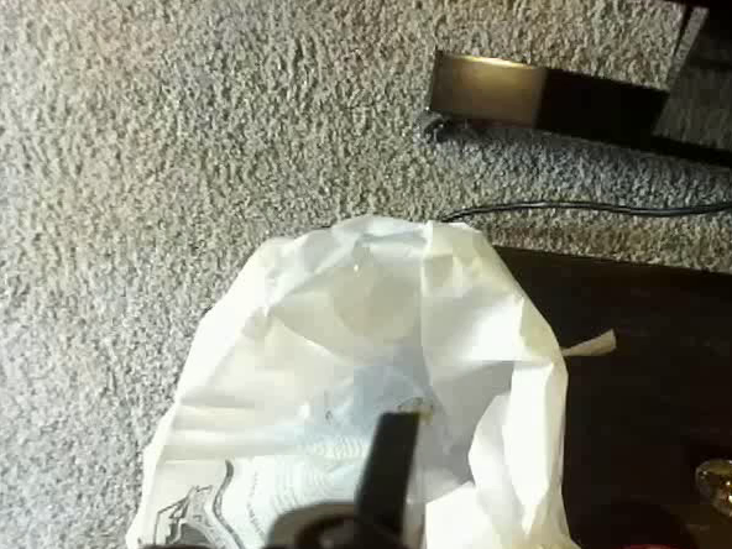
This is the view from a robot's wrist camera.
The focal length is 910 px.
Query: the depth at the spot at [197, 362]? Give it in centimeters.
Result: 49.1cm
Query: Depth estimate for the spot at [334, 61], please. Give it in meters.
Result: 1.224m
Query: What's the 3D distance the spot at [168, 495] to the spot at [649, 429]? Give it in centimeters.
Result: 41.1cm
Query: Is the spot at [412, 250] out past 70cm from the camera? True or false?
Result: false
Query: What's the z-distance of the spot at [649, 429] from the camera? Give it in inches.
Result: 28.7in
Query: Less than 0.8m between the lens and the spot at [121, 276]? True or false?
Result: false
